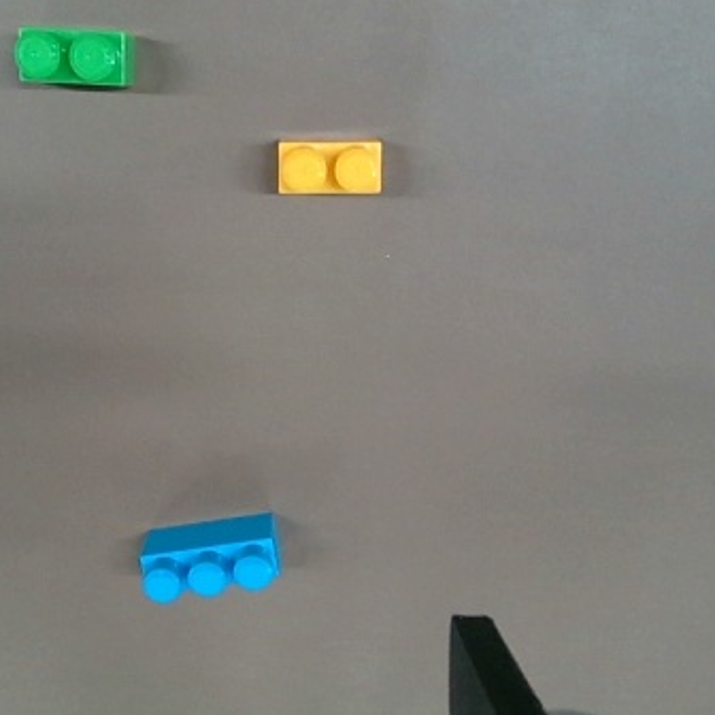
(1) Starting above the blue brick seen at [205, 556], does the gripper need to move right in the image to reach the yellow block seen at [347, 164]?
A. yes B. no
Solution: A
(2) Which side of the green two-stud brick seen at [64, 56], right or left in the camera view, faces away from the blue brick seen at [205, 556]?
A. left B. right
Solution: A
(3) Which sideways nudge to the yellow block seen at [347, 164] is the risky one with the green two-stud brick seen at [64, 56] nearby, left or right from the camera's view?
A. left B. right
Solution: A
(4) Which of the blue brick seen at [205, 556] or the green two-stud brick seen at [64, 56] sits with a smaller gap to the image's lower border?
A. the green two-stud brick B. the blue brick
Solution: B
